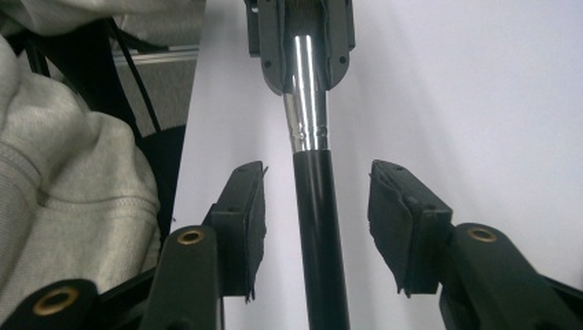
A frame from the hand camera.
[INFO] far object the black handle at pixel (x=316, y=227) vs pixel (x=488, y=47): pixel (x=488, y=47)
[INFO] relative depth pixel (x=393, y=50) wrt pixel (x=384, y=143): 52 mm
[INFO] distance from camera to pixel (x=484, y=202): 206 mm
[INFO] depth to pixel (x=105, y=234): 225 mm
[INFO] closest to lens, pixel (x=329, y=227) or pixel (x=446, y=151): pixel (x=329, y=227)
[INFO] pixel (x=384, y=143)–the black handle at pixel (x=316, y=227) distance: 154 mm
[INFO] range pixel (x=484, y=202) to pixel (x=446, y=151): 45 mm
